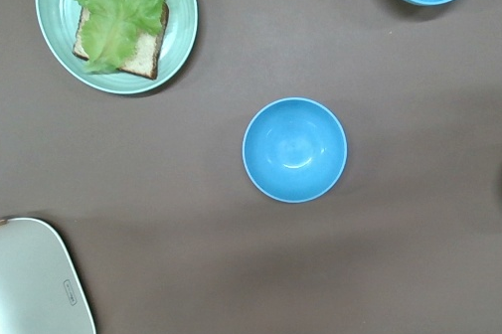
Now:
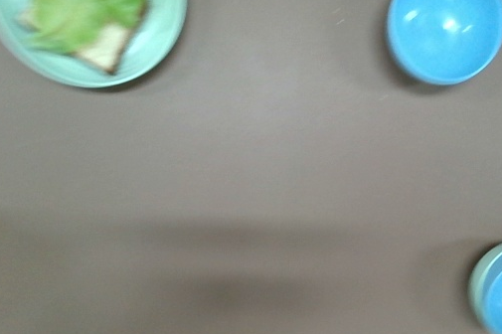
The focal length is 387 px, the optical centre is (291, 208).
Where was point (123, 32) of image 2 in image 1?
[154, 38]
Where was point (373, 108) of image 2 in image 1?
[382, 45]
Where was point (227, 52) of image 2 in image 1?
[242, 31]
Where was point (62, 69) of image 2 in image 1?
[114, 83]
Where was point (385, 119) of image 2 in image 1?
[395, 53]
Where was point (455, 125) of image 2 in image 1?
[464, 40]
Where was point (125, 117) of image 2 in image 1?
[173, 110]
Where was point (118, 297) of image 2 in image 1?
[204, 261]
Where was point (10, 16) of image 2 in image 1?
[66, 52]
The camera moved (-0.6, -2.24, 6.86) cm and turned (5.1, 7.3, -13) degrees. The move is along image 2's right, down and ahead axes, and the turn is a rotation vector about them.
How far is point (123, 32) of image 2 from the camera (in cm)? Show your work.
In image 1: (154, 38)
Lens distortion: small
With the camera's turn undone = (154, 38) rotated by (-5.1, -7.3, 13) degrees = (142, 39)
Shift in x = 142 - 123 = 19 px
Pixels from centre = 142 - 291 = -149 px
Depth = (focal length × move right - pixels from centre × move ahead) / shift = (387 × (-0.6) - (-149) × 6.86) / 19 = (-232.2 - (-1022.14)) / 19 = 789.94 / 19 = 41.6 cm
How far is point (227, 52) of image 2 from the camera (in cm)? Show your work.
In image 1: (242, 31)
Lens distortion: small
With the camera's turn undone = (242, 31) rotated by (-5.1, -7.3, 13) degrees = (231, 56)
Shift in x = 231 - 227 = 4 px, too small to triangulate
Depth by eye ≈ 45.5 cm
